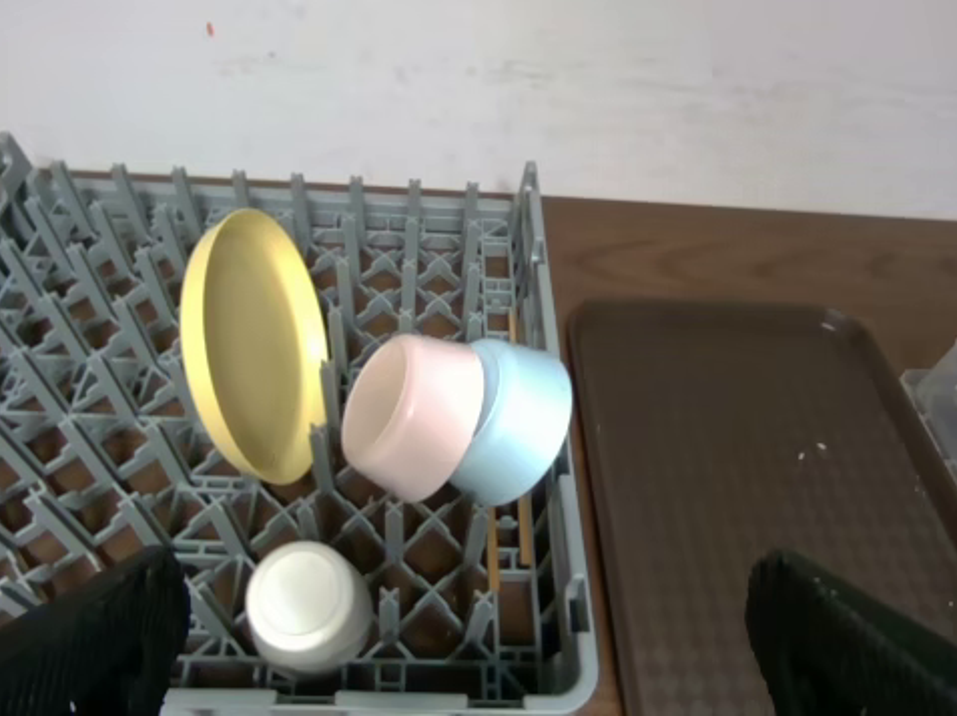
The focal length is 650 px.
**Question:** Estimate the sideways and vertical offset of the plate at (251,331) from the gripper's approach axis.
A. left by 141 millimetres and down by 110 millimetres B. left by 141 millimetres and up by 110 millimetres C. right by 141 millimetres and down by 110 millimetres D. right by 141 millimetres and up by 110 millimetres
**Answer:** A

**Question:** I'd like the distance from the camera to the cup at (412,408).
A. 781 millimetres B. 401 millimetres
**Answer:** B

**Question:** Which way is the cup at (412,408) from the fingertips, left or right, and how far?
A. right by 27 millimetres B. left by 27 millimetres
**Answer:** B

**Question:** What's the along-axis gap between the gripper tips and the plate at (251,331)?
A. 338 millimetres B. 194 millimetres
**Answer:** A

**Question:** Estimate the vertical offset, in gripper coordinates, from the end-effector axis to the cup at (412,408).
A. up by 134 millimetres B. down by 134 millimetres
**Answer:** B

